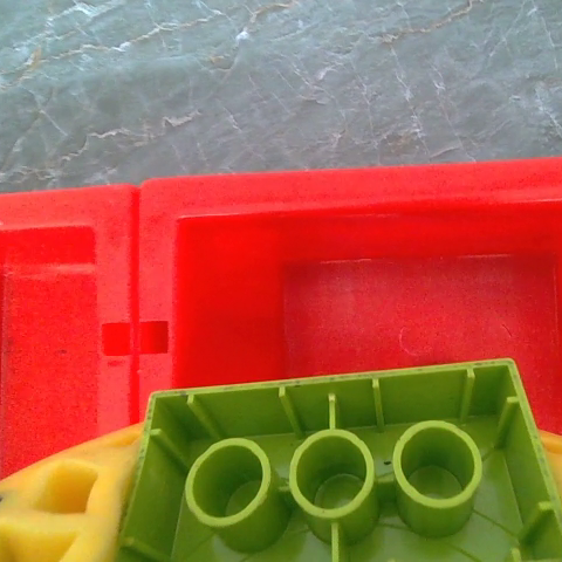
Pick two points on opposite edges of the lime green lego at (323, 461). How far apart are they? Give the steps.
Actual span ~ 6.4 cm
Opposite edges: (138, 461), (546, 461)
Span in pixels = 546 - 138 = 408 px
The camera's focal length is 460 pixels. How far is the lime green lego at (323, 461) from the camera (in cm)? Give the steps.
Distance from the camera = focal length * actual span / span in pixels = 460 * 6.4 / 408 = 7.2 cm
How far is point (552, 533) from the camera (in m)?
0.067
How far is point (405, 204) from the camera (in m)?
0.092
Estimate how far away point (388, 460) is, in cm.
8.0
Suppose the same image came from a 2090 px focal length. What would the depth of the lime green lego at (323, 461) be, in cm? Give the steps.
Distance from the camera = focal length * actual span / span in pixels = 2090 * 6.4 / 408 = 32.8 cm
